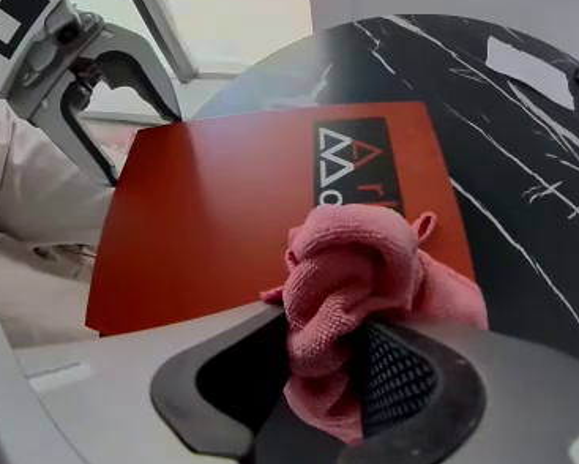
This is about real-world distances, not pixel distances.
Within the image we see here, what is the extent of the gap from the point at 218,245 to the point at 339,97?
178mm

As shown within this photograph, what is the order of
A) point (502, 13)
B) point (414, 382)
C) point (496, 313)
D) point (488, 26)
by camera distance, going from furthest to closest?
1. point (502, 13)
2. point (488, 26)
3. point (496, 313)
4. point (414, 382)

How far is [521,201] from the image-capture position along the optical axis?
142 millimetres

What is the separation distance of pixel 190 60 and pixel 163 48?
181 mm

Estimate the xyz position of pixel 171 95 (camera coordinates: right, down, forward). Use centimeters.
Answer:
(-10.8, -11.5, 17.9)

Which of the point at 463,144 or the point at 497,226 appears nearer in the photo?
the point at 497,226

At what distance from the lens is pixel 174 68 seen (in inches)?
45.49

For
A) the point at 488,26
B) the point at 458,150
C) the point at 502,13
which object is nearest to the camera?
the point at 458,150

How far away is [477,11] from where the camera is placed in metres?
0.286

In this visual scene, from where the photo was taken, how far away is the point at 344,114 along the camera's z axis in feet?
0.515

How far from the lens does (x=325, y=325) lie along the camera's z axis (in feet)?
0.284

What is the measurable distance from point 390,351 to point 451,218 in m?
0.090

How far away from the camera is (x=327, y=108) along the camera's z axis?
0.162 meters

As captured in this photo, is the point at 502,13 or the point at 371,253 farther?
the point at 502,13

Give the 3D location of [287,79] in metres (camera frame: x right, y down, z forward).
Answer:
(-0.005, -0.165, 0.228)

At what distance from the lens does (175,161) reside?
17.5 centimetres

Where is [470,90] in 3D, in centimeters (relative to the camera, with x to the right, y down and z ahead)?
(19.2, -14.3, 18.0)

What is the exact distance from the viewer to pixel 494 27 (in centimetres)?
20.3

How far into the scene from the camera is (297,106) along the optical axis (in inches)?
8.35

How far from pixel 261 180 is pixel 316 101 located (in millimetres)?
117

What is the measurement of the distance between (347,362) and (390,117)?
6.09 inches

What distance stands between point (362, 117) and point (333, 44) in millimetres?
170

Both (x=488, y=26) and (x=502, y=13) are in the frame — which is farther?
(x=502, y=13)
